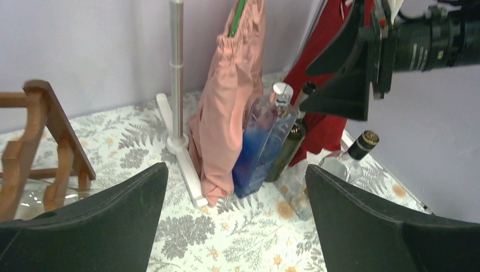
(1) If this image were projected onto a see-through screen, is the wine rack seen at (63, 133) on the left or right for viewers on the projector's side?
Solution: Left.
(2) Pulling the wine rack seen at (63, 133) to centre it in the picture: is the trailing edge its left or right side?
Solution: Left.
